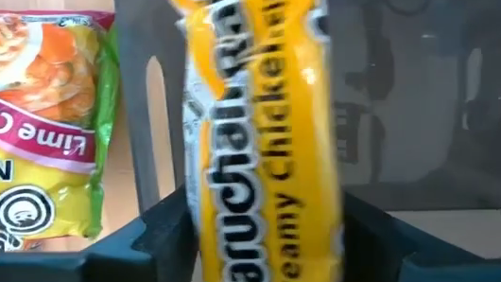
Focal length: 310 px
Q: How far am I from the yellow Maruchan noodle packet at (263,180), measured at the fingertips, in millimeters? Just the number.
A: 47
